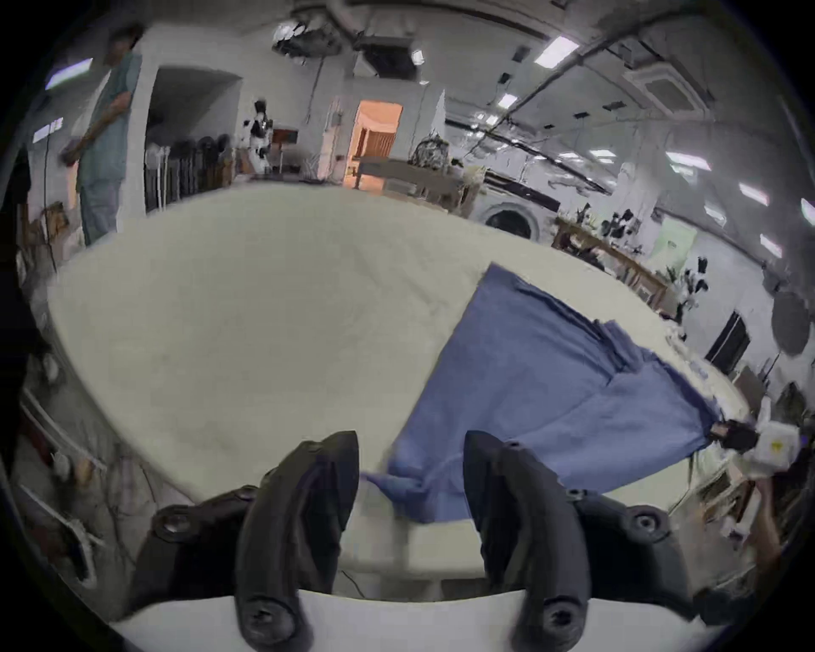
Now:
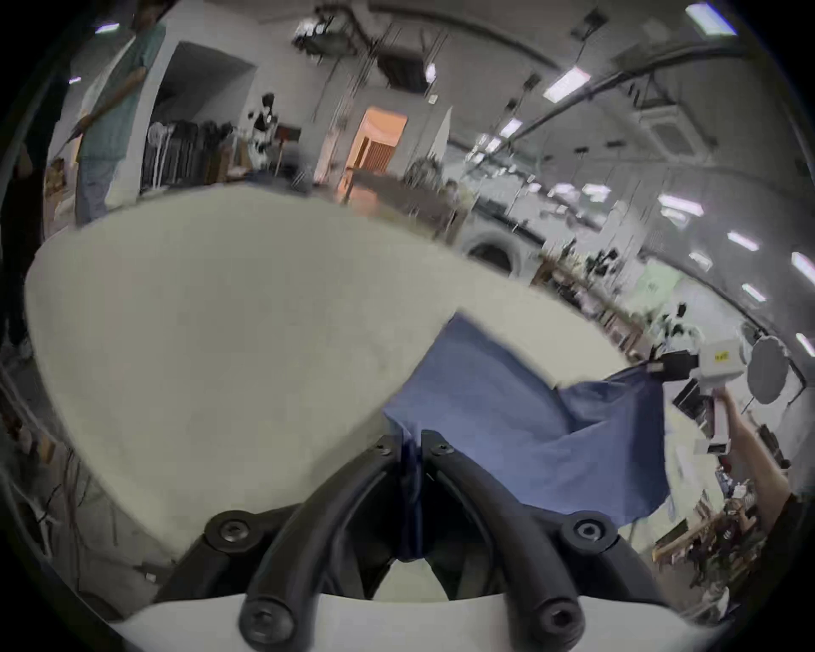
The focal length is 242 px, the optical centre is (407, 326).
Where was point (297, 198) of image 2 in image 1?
[308, 189]
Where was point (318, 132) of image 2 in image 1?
[315, 130]
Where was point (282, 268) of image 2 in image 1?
[316, 237]
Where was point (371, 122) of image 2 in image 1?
[366, 113]
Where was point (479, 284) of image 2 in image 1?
[504, 246]
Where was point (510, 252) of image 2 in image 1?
[527, 219]
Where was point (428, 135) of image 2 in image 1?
[425, 119]
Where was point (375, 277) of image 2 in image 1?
[408, 241]
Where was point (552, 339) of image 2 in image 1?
[583, 292]
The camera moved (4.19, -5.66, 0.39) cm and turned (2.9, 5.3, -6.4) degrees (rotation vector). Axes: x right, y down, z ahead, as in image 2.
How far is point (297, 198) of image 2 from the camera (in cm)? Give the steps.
Same point in image 1: (308, 189)
Lens distortion: too large to triangulate
Depth ≈ 84.1 cm
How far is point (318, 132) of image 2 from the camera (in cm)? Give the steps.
Same point in image 1: (315, 130)
Lens distortion: too large to triangulate
Depth ≈ 425.2 cm
